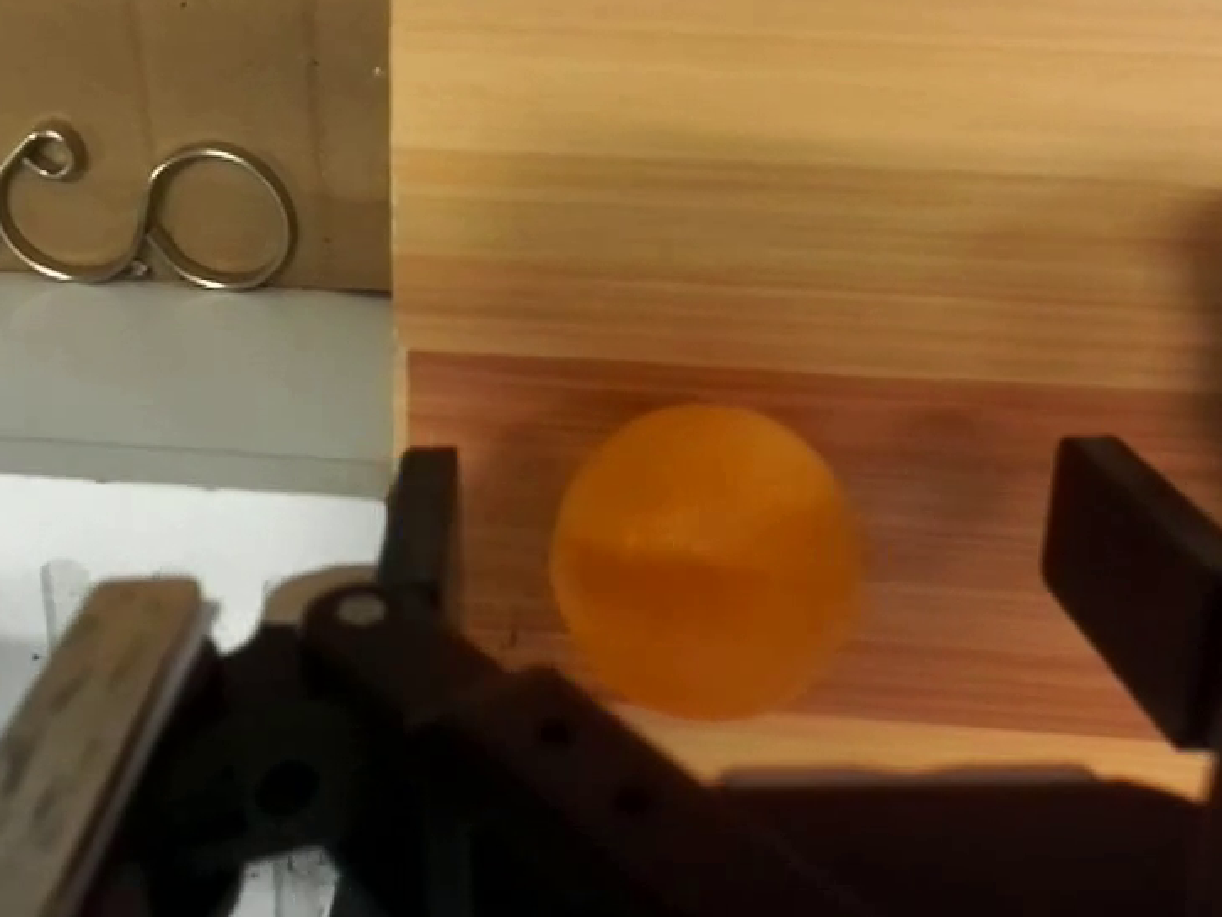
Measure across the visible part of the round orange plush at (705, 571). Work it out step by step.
Actual span ≈ 5.1 cm
Endpoints: (705, 403), (705, 720)
Apparent span = 720 - 403 = 317 px
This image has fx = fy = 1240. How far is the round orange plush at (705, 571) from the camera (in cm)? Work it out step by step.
Depth = focal length * actual span / apparent span = 1240 * 5.1 / 317 = 19.9 cm
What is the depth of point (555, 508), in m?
0.22
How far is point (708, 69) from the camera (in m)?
0.19
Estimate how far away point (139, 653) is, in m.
0.11
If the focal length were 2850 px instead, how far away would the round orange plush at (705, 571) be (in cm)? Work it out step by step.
Depth = focal length * actual span / apparent span = 2850 * 5.1 / 317 = 45.9 cm
